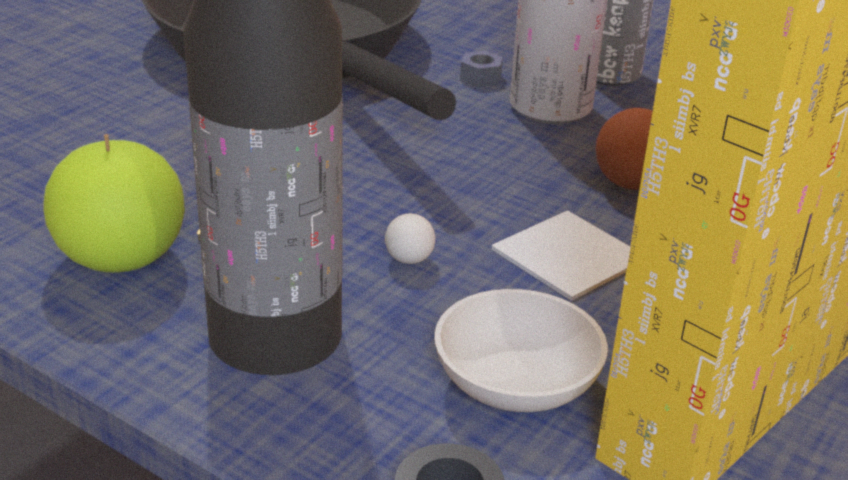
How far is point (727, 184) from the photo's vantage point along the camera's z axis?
0.46 m

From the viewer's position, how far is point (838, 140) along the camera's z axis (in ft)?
1.62

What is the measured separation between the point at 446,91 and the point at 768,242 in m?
0.32

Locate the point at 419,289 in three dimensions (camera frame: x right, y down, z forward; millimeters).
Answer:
(-3, 30, 691)

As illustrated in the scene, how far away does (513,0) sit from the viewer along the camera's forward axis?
110.1 centimetres

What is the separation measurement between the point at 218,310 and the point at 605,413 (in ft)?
0.69

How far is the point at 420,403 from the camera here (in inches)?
23.78

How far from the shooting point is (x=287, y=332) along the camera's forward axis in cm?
60.5

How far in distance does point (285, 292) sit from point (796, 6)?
0.30m

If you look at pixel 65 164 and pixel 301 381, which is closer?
pixel 301 381

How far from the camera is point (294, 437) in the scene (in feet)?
1.90

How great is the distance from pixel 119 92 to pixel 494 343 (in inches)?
16.56

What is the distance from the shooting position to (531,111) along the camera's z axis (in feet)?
2.88

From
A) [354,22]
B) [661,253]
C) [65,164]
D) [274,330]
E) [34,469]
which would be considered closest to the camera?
[661,253]

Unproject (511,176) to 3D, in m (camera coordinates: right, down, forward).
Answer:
(0.063, -0.045, 0.812)

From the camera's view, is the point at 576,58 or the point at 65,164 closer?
the point at 65,164

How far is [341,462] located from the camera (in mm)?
565

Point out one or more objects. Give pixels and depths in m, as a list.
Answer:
- tile (566, 254): 0.724 m
- ball (410, 238): 0.694 m
